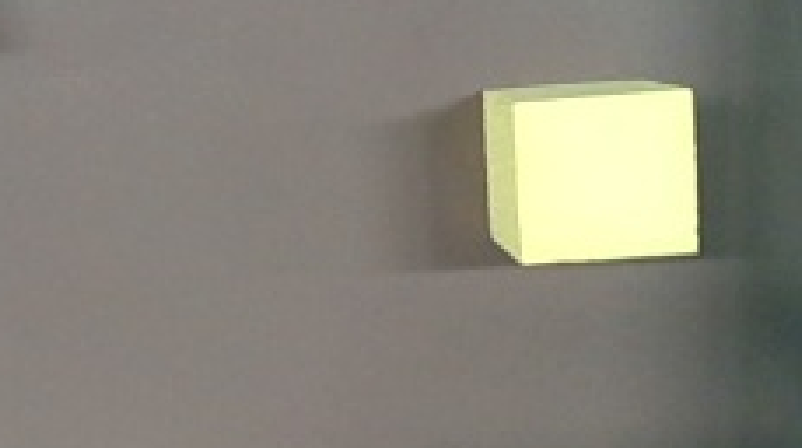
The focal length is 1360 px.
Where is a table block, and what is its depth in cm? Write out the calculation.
Location: (593, 162)
Endpoints: (586, 86), (597, 261)
Size in pixels = √((597 − 586)² + (261 − 86)²) = 175 px
Actual size ≈ 6.2 cm
Depth = focal length × actual size / size in pixels = 1360 × 6.2 / 175 = 48.2 cm
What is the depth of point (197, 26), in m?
0.537
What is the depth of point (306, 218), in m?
0.548
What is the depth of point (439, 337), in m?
0.555
